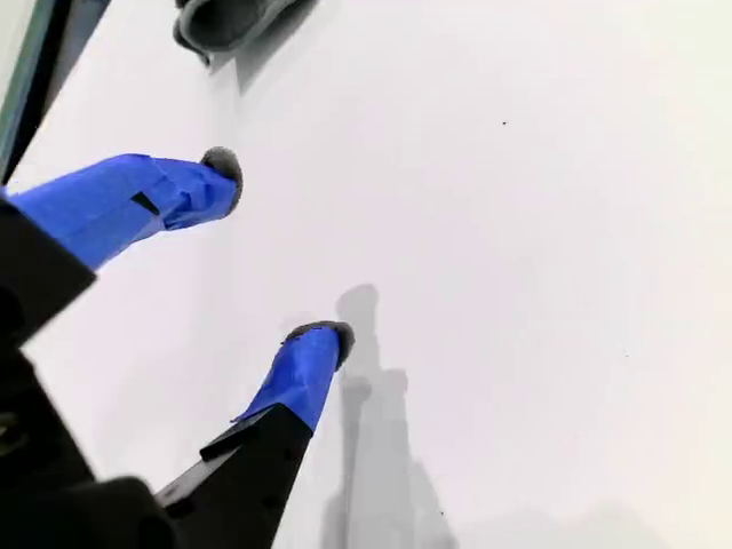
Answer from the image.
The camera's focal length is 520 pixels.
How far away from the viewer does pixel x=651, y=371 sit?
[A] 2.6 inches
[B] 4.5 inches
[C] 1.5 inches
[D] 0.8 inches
[B] 4.5 inches
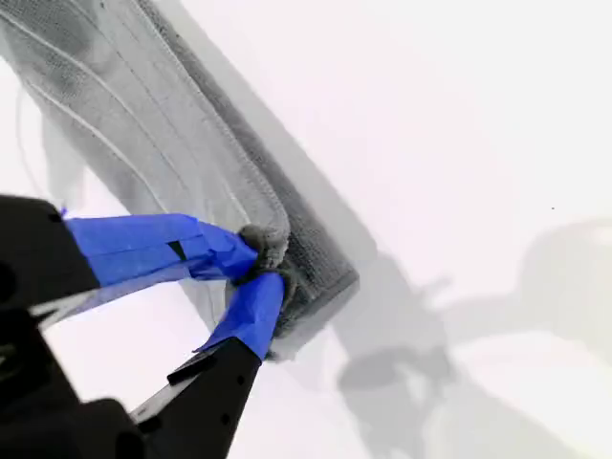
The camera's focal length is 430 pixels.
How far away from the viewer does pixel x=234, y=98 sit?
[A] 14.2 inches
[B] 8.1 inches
[B] 8.1 inches
